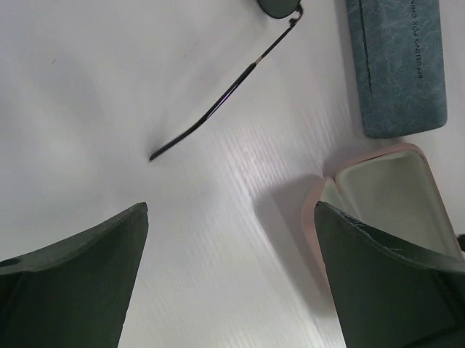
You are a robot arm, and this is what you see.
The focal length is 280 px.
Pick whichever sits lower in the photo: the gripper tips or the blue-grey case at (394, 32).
The gripper tips.

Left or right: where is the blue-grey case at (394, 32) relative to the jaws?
Right.

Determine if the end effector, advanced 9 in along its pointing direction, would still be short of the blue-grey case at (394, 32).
No.

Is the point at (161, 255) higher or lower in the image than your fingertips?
Lower.

